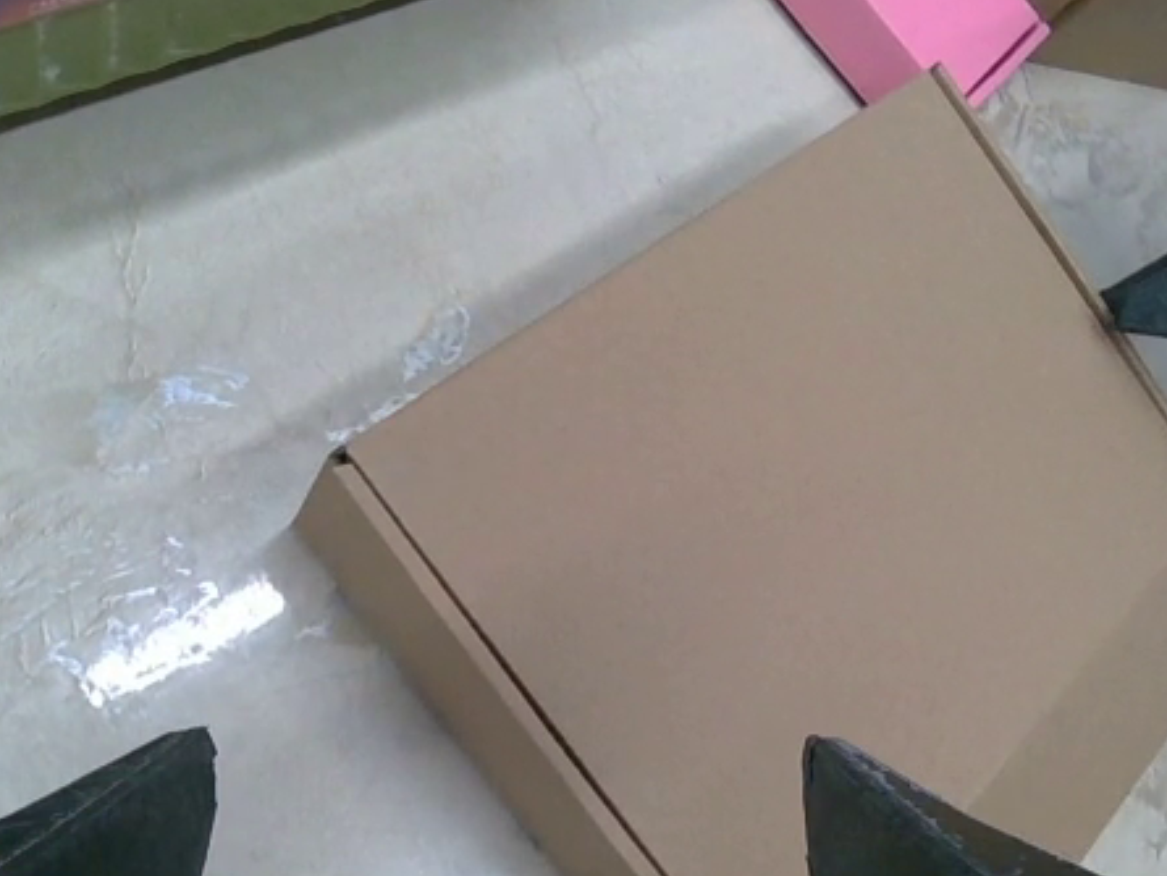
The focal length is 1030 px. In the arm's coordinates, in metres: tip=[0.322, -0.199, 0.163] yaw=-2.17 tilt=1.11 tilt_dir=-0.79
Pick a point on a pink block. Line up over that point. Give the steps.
Pink block: at (890, 14)
Going straight down, the gripper lands at: (331, 789)
Offset right in the picture ≈ 0.192 m
Offset up in the picture ≈ 0.295 m
Picture right, in the arm's axes = (cos(yaw), sin(yaw)) = (cos(-2.17), sin(-2.17)) = (-0.564, -0.826)
Picture up, in the arm's axes = (-sin(yaw), cos(yaw)) = (0.826, -0.564)
Move = offset right × picture right + offset up × picture up = 0.192 × (-0.564, -0.826) + 0.295 × (0.826, -0.564) = (0.135, -0.325) m
Target = tip + move = (0.322, -0.199) + (0.135, -0.325) = (0.457, -0.524) m
Length of the move = √(0.135² + (-0.325)²) = 0.352 m
Already lined up (within 0.02 m)? 0.352 ≥ 0.02, so no
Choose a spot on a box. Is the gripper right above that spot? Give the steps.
Box: at (837, 470)
Going straight down, the gripper lands at: (331, 789)
Offset right in the picture ≈ 0.129 m
Offset up in the picture ≈ 0.089 m
Picture right, in the arm's axes = (cos(yaw), sin(yaw)) = (cos(-2.17), sin(-2.17)) = (-0.564, -0.826)
Picture up, in the arm's axes = (-sin(yaw), cos(yaw)) = (0.826, -0.564)
Move = offset right × picture right + offset up × picture up = 0.129 × (-0.564, -0.826) + 0.089 × (0.826, -0.564) = (0.001, -0.157) m
Target = tip + move = (0.322, -0.199) + (0.001, -0.157) = (0.323, -0.356) m
Length of the move = √(0.001² + (-0.157)²) = 0.157 m
Lined up (within 0.02 m)? 0.157 ≥ 0.02, so no
